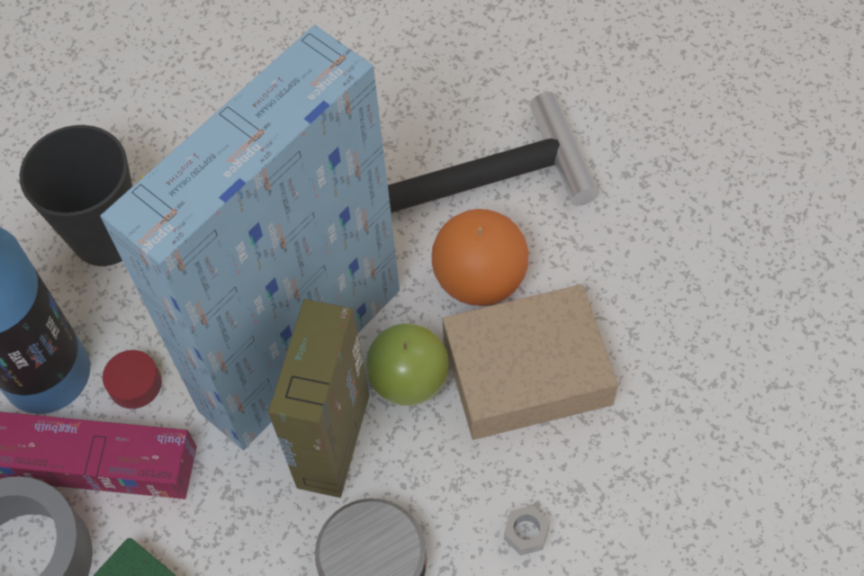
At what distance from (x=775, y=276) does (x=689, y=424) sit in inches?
6.33

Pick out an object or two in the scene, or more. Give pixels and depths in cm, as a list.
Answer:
- nut [529,517]: 103.1 cm

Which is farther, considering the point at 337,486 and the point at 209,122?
the point at 337,486

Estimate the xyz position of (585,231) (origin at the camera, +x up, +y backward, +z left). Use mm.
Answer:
(50, -1163, -136)

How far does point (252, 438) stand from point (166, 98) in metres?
0.363

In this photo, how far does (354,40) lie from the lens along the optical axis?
1270mm

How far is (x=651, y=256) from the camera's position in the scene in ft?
3.768

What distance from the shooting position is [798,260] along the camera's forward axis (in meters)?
1.142

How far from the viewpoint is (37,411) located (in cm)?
109.4

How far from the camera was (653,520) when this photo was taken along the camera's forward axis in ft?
3.406

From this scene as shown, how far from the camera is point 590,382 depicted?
1049mm

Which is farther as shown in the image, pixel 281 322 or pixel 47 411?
pixel 47 411

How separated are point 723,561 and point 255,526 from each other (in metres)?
0.370

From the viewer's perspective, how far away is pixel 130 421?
109.2 cm

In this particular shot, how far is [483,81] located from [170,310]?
48.2 cm

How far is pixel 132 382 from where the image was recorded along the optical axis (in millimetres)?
1086

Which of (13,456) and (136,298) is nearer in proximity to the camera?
(13,456)

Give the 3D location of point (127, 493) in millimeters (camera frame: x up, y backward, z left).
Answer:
(-167, -1062, 247)
